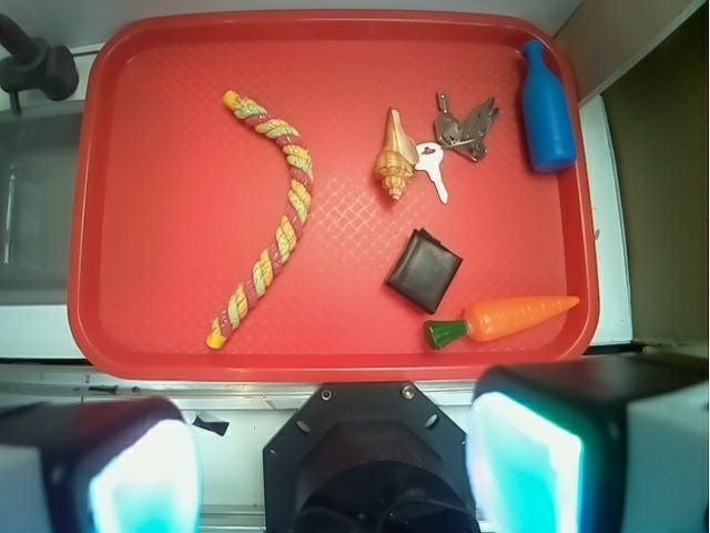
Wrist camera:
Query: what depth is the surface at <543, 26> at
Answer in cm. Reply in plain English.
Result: The depth is 31.1 centimetres.
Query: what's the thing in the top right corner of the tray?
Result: it's a blue bottle-shaped object.
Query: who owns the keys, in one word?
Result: unknown
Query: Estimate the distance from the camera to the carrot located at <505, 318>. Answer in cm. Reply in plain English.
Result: It's roughly 26.2 centimetres from the lens.
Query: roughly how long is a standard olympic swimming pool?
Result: an olympic swimming pool is 50 metres long.
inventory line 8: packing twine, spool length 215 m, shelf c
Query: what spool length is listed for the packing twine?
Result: the packing twine is listed with a spool length of 215 m.
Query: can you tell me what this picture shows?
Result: a red tray seen from above holds several small items, including a twisted rope-like piece, a shell and a carrot, with dark gripper parts along the bottom edge.
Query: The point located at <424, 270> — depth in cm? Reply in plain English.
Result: Roughly 26.7 centimetres from the viewpoint.
